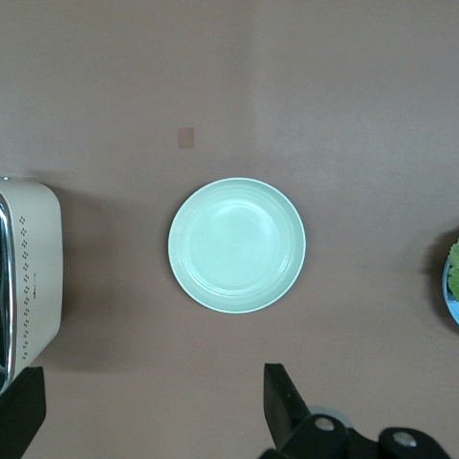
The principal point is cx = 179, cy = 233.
How is the toaster positioned relative to the camera? Give its x, y, z in mm, where the axes are x forward, y right, z down.
Answer:
(423, -173, 51)
